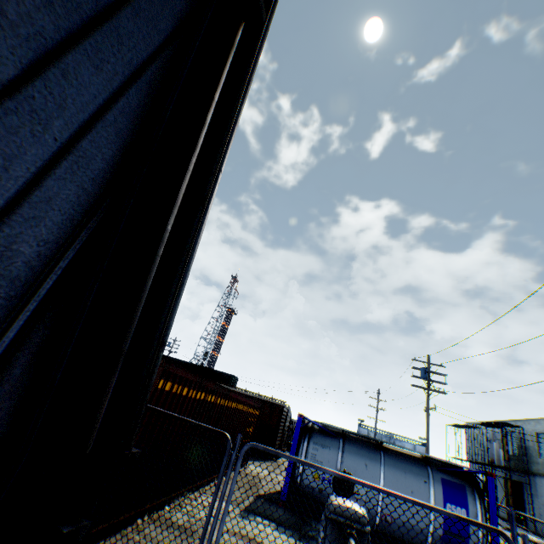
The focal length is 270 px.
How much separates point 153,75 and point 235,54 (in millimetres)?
1400

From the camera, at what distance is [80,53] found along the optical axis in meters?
1.68

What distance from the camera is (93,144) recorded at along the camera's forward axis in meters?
1.87

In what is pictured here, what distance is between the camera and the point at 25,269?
5.26ft

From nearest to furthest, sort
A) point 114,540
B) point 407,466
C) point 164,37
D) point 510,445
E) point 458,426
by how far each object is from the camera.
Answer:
point 164,37, point 114,540, point 407,466, point 510,445, point 458,426

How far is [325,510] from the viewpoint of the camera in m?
6.30

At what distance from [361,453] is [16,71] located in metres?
12.8

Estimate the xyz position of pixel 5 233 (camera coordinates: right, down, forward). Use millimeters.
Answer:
(-1448, -210, 1478)

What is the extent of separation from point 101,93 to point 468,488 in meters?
14.0

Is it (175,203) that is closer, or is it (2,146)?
(2,146)

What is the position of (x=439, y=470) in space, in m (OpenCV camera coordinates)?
(6.10, 7.21, 9.88)

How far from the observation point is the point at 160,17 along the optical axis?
2221mm

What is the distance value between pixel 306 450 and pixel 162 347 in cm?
1044

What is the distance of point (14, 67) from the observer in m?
1.39

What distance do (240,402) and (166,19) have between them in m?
11.8

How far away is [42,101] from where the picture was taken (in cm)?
153

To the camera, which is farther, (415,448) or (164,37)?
(415,448)

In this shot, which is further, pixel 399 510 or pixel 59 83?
pixel 399 510

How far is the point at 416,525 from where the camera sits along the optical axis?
9.10 m

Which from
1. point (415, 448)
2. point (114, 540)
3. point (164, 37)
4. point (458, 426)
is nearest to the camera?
point (164, 37)

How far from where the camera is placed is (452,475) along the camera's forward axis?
975 cm

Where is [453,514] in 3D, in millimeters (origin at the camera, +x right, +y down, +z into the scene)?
(2325, 3109, 3484)

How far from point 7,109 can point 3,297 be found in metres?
0.99
